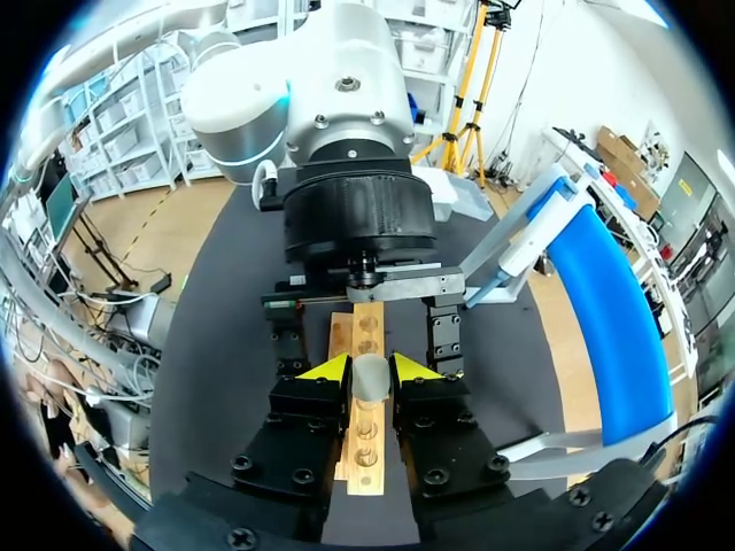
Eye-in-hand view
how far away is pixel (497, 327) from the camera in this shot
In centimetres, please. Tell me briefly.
I'd say 37.1cm.
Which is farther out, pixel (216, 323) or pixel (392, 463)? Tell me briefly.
It's pixel (216, 323).
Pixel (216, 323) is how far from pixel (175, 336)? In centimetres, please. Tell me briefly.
That's roughly 9.3cm.
